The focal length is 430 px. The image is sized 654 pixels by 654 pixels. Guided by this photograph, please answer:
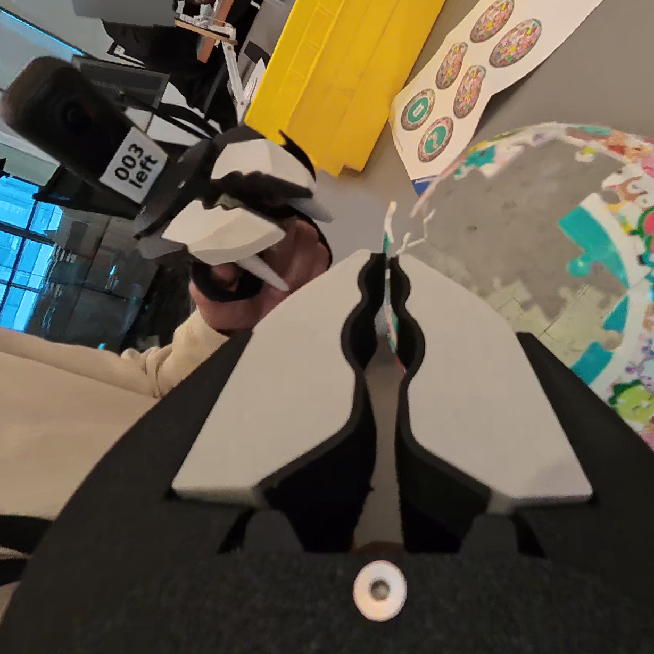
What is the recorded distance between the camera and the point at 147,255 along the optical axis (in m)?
0.246

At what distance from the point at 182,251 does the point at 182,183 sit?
6.2 cm

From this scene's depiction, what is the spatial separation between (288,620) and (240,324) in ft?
0.844

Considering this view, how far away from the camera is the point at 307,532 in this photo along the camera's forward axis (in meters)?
0.303

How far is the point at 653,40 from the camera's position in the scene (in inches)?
8.51

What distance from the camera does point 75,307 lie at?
4.629m

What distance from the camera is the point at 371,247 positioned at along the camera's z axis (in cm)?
42.3

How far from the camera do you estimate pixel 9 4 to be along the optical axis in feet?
13.568

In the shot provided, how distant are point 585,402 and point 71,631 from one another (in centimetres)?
8.0

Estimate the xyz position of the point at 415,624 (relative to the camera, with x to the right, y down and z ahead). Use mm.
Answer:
(10, 32, 48)

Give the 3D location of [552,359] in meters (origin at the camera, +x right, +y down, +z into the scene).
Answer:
(0.046, 0.006, 0.083)

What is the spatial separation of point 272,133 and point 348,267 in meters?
0.565

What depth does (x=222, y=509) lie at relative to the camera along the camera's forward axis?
0.066 m

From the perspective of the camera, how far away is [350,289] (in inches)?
4.24

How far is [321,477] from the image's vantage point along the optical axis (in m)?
0.071

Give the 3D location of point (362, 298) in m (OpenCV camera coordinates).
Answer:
(0.009, -0.008, 0.104)

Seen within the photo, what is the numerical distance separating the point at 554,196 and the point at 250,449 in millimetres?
95
